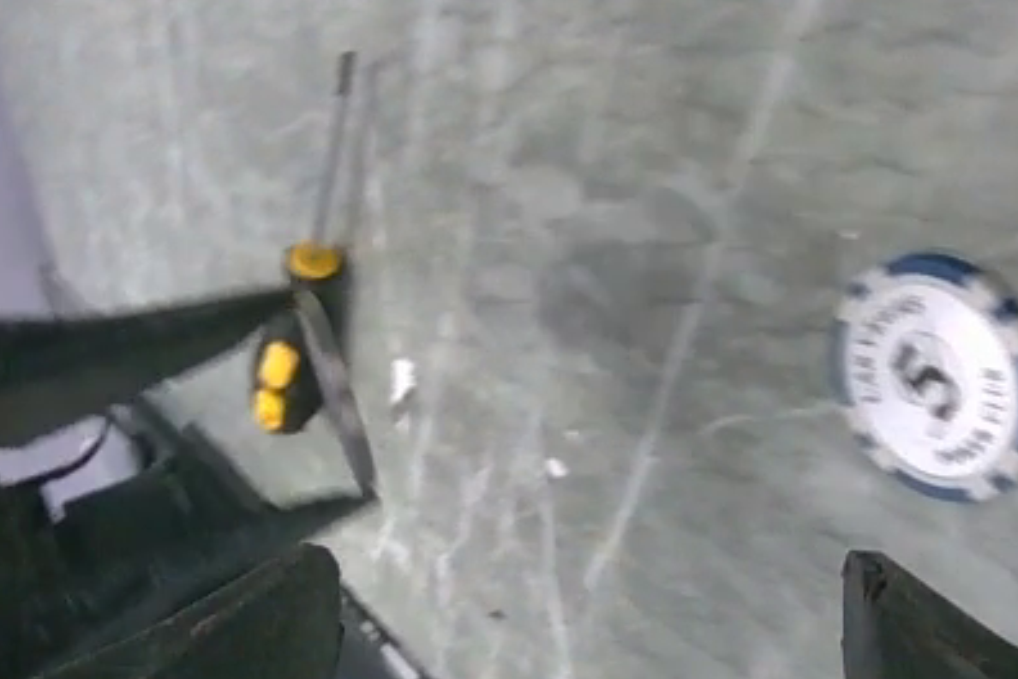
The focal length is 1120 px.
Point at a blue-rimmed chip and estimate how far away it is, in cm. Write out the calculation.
Location: (939, 356)
Edge pixels: (889, 264), (1002, 489)
Size in pixels = √((1002 - 889)² + (489 - 264)²) = 252 px
True size ≈ 3.9 cm
Distance = focal length · true size / size in pixels = 1120 · 3.9 / 252 = 17.3 cm
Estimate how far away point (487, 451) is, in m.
0.31
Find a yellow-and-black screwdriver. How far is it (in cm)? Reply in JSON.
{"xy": [317, 261], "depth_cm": 34.7}
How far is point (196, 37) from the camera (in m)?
0.39
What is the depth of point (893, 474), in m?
0.19
